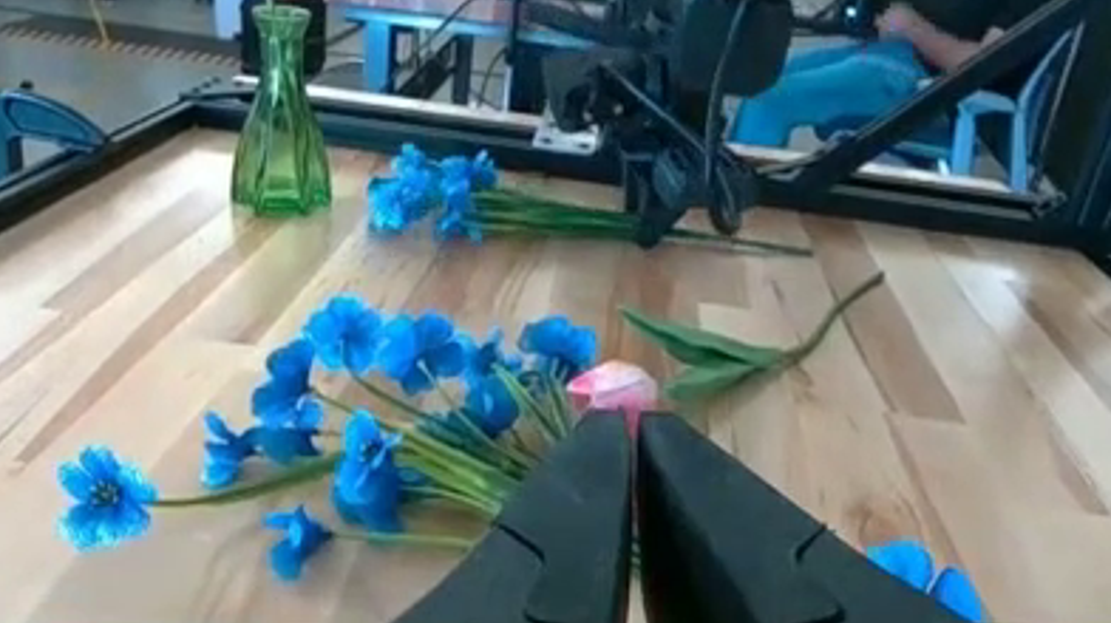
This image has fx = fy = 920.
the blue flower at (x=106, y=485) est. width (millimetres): 26
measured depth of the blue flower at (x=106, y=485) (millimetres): 292
